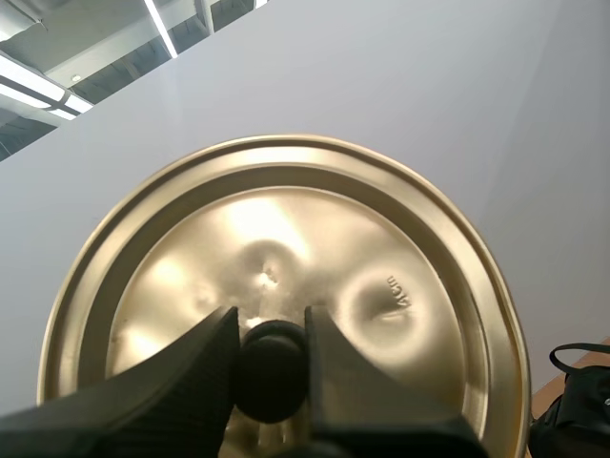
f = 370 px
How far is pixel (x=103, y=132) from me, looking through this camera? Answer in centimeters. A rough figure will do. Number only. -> 49
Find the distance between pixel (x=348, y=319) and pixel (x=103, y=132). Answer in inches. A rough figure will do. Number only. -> 19
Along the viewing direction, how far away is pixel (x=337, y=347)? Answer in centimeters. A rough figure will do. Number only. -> 9
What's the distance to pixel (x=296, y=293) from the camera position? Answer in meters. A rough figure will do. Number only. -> 0.14
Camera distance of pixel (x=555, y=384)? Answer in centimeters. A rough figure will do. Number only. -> 66
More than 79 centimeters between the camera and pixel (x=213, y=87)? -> No
